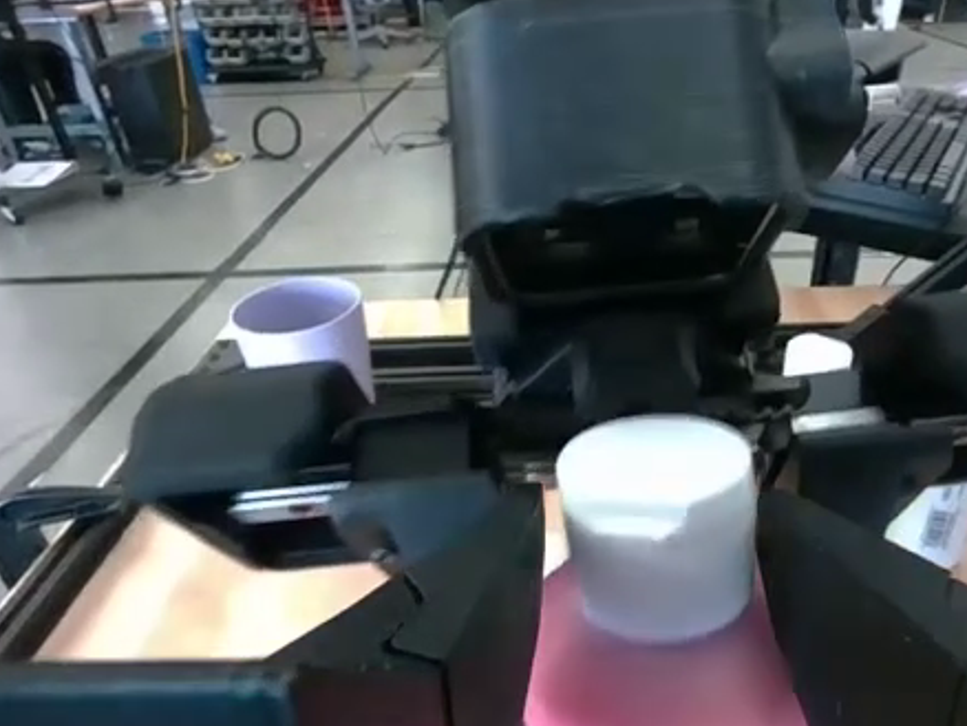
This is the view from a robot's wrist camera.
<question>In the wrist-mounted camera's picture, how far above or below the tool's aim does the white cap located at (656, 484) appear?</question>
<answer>Up 1.2 cm</answer>
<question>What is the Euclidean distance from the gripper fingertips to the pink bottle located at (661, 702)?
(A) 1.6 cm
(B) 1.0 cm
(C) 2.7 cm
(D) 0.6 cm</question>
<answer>(C)</answer>
